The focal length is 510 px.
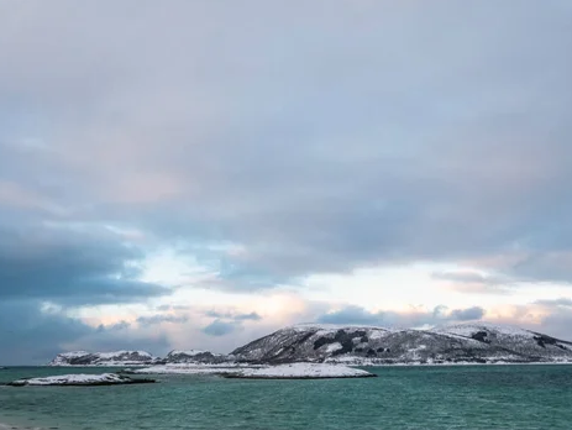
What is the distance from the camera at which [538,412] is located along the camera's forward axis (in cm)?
4721

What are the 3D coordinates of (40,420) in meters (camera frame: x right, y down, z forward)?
(-20.77, 17.52, 43.16)

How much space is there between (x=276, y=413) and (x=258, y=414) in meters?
1.98

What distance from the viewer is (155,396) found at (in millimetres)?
73175

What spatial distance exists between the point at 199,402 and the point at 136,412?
1356 centimetres

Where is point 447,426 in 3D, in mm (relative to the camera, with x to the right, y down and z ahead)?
(12305, 16200, 37989)

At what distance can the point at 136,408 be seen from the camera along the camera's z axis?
54719mm

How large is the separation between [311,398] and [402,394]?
1366 cm

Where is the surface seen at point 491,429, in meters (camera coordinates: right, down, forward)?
(14.94, 15.70, 36.32)

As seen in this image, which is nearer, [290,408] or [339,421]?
[339,421]

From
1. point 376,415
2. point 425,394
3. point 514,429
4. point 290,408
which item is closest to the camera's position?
point 514,429

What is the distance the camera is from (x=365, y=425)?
3910 centimetres

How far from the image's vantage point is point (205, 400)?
65.4 meters

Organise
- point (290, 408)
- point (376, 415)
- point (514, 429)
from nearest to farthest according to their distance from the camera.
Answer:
point (514, 429), point (376, 415), point (290, 408)

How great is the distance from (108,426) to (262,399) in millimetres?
32142

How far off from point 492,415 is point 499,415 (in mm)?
639

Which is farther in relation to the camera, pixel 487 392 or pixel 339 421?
pixel 487 392

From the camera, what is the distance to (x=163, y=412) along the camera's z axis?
50355 mm

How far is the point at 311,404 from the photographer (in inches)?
2326

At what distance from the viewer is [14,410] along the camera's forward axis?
52083 millimetres

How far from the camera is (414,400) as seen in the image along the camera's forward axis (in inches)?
2419

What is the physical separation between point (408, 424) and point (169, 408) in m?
26.9

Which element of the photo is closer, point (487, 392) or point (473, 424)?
point (473, 424)
